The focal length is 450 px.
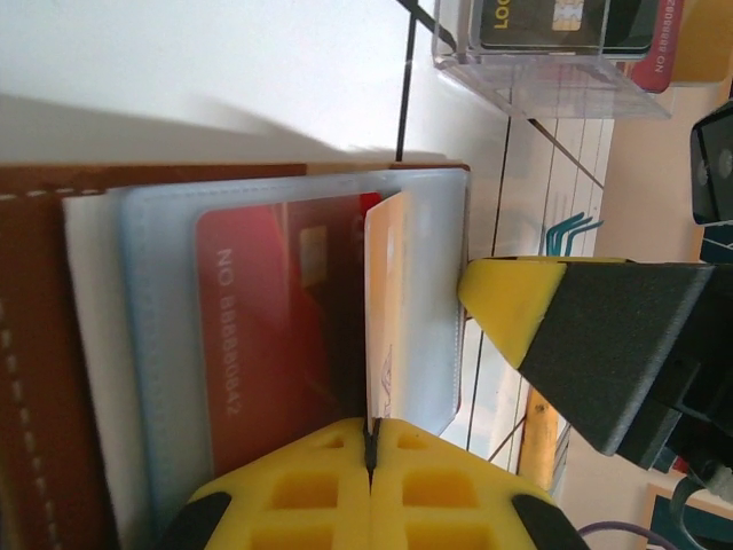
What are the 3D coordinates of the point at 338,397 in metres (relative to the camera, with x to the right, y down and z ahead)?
(-0.006, 0.026, 0.097)

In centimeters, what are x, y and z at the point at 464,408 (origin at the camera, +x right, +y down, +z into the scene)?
(4.9, 6.3, 21.9)

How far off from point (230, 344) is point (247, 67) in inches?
2.01

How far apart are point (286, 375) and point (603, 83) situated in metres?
0.151

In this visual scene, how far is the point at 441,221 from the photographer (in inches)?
5.73

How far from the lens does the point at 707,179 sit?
0.178 metres

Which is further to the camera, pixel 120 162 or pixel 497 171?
pixel 497 171

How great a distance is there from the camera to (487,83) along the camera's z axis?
0.165 m

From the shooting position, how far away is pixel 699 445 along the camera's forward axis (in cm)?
13.8

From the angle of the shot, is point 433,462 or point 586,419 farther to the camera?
point 586,419

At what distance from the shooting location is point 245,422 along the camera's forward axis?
2.93 inches

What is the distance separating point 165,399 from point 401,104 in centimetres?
10.3

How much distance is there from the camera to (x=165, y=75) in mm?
71

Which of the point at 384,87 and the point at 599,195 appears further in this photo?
the point at 599,195

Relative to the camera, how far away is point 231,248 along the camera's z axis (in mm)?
69

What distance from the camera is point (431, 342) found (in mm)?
148

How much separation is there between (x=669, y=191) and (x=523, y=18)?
1.687 ft

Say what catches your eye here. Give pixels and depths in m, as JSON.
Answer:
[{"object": "thin cream plastic card", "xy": [384, 298], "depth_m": 0.106}, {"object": "red plastic card", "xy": [263, 331], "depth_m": 0.077}, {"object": "black card", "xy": [551, 23], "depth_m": 0.143}]
